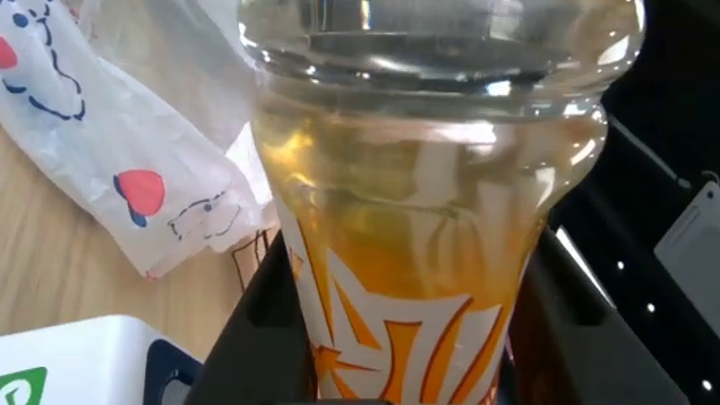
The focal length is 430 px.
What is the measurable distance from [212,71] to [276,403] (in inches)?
16.85

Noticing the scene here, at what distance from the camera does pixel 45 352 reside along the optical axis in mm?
140

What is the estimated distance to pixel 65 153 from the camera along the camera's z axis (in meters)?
0.207

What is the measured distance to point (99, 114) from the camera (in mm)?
220

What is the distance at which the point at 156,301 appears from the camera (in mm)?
299

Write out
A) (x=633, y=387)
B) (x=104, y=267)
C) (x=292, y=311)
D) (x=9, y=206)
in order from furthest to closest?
(x=104, y=267) > (x=9, y=206) > (x=292, y=311) > (x=633, y=387)

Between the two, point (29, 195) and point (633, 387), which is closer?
point (633, 387)

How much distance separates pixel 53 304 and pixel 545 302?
0.213 metres

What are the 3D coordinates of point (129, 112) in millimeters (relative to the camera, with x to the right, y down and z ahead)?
(-120, -47, 233)

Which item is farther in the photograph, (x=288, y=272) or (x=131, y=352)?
(x=131, y=352)

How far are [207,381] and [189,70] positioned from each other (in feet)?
1.357

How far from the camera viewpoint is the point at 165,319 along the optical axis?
1.001 ft

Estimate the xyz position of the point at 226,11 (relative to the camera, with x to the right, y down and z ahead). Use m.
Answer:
(-0.124, -0.177, 0.414)

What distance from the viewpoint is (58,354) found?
139 mm

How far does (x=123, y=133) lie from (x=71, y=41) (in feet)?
0.156

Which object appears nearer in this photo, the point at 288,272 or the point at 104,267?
the point at 288,272

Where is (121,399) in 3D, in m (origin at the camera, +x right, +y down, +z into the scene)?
(-0.072, 0.059, 0.132)

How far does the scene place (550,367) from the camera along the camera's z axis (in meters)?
0.075

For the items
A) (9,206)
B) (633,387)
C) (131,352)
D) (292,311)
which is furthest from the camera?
(9,206)

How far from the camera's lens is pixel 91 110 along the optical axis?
0.713 feet

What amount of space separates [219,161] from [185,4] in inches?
8.01

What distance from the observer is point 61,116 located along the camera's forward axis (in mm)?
206

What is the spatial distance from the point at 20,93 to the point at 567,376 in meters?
0.233
